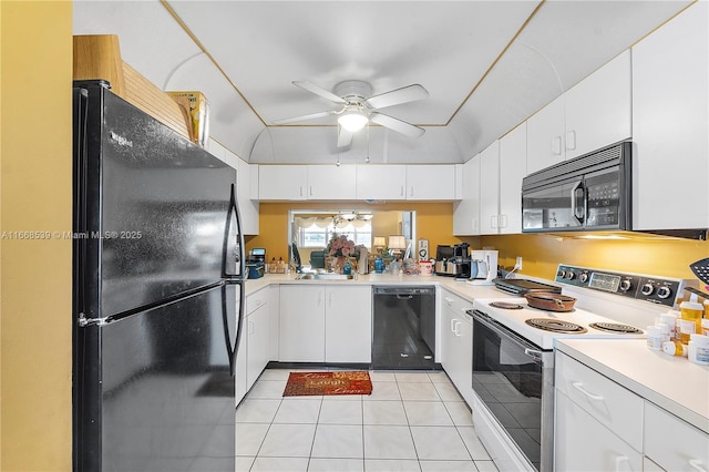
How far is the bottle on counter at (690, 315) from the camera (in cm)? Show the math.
Edges: (690, 295), (688, 341)
Actual size ≈ 17.0 cm
Apparent size = √((690 - 688)² + (341 - 295)²) = 46 px
Focal length ≈ 320 px
Depth = focal length × actual size / apparent size = 320 × 17.0 / 46 = 118.3 cm
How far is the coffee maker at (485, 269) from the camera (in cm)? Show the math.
Edges: (483, 249), (483, 284)
Actual size ≈ 32.1 cm
Apparent size = 284 - 249 = 35 px
Depth = focal length × actual size / apparent size = 320 × 32.1 / 35 = 293.5 cm
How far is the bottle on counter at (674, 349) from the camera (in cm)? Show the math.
Edges: (662, 347), (687, 350)
Actual size ≈ 9.1 cm
Apparent size = √((687 - 662)² + (350 - 347)²) = 25 px
Depth = focal length × actual size / apparent size = 320 × 9.1 / 25 = 116.5 cm
